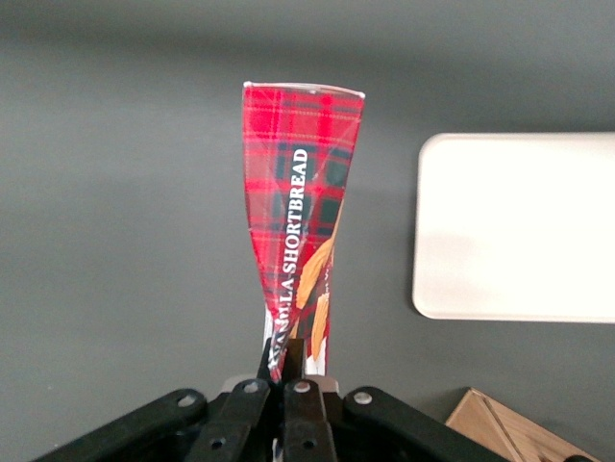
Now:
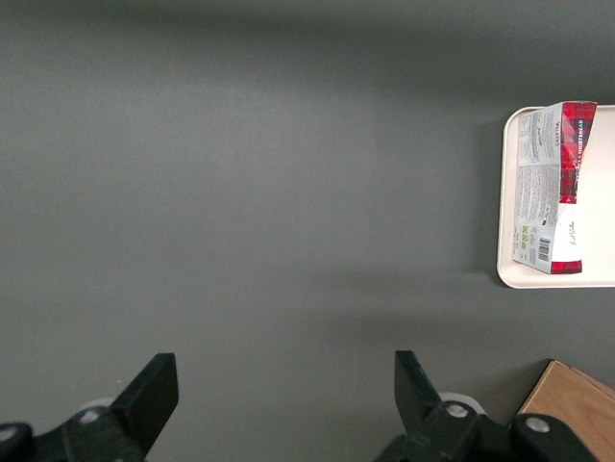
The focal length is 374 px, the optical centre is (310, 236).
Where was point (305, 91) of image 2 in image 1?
[215, 114]
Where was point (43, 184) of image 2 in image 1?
out of view
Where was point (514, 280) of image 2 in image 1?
[430, 309]
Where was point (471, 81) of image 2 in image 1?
[386, 105]
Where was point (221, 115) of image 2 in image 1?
[134, 138]
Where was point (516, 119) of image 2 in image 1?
[434, 146]
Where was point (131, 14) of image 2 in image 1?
[40, 34]
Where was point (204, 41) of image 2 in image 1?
[114, 63]
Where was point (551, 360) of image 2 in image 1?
[469, 388]
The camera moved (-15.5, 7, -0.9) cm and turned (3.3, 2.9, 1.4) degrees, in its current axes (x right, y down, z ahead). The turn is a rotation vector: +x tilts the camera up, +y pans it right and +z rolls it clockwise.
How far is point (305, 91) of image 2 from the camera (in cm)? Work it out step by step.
Same point in image 1: (215, 114)
Lens distortion: small
Corrected for the turn = (215, 114) rotated by (-3.3, -2.9, -1.4) degrees = (194, 138)
Parallax in x = 194 - 305 = -111 px
Pixels from centre = 194 - 310 = -116 px
Depth = (focal length * move right - pixels from centre * move ahead) / parallax = (374 * (-15.5) - (-116) * (-0.9)) / (-111) = (-5797 - 104.4) / (-111) = -5901.4 / (-111) = 53.2 cm
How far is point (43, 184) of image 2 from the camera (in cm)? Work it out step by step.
Same point in image 1: out of view, so can't triangulate
Estimated depth ~ 55.7 cm
